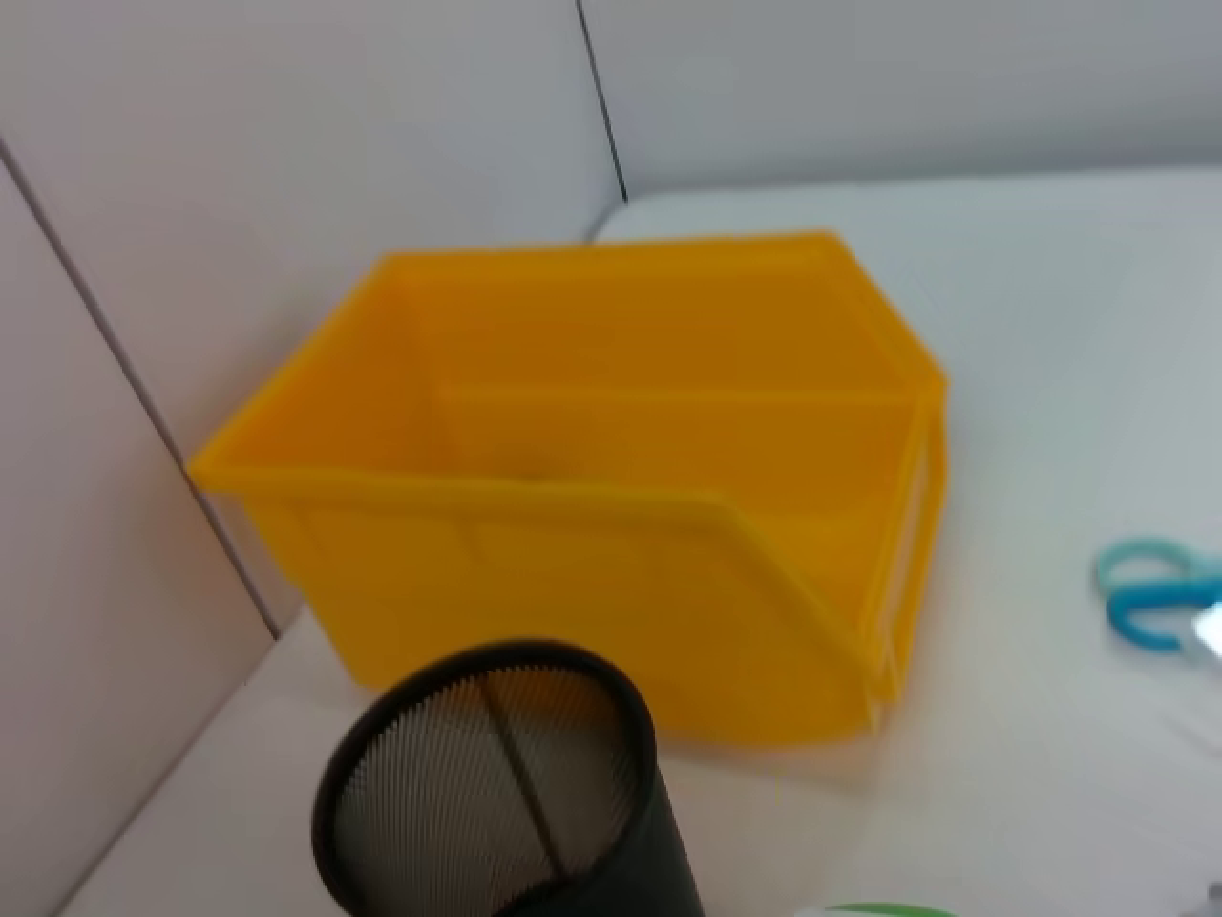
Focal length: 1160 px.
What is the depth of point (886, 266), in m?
0.56
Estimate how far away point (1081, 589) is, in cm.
39.0
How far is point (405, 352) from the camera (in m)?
0.45
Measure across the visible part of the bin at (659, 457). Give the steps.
Actual size ≈ 23.2 cm
Edges: (251, 516), (943, 482)
Apparent size = √((943 - 251)² + (516 - 482)²) = 693 px
